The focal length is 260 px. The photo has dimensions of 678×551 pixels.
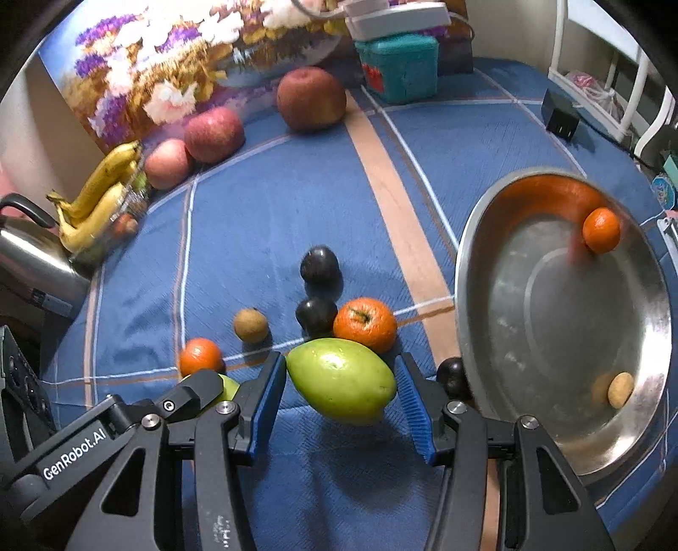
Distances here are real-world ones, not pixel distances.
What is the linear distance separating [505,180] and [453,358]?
0.131 metres

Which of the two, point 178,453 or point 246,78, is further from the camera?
point 246,78

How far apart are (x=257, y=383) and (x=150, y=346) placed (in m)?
0.196

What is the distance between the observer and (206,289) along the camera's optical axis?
0.694 ft

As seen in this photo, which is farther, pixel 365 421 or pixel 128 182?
pixel 128 182

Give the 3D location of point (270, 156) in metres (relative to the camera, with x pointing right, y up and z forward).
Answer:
(-0.075, 0.148, 0.252)

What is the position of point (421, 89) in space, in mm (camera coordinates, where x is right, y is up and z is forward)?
(99, 240, 227)

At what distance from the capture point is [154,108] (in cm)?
22.8

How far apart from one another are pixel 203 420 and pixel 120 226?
1.137ft

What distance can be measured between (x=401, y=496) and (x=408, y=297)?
13.5 centimetres

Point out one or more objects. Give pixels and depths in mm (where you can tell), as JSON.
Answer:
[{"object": "smaller orange", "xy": [200, 356], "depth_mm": 160}, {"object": "black adapter", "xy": [559, 117]}, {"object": "steel bowl", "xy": [462, 297], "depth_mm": 131}, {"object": "kettle", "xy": [30, 254]}, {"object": "small brown fruit", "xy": [621, 388]}, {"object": "teal box", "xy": [398, 68]}]

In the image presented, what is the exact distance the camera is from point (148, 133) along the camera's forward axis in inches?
10.08

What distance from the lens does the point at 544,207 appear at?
0.157 meters

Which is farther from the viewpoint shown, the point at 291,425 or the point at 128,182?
the point at 128,182

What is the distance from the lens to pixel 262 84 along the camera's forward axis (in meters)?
0.255

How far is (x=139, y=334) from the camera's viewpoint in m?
0.217

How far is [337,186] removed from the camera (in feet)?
0.700

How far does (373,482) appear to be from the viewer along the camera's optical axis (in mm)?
133
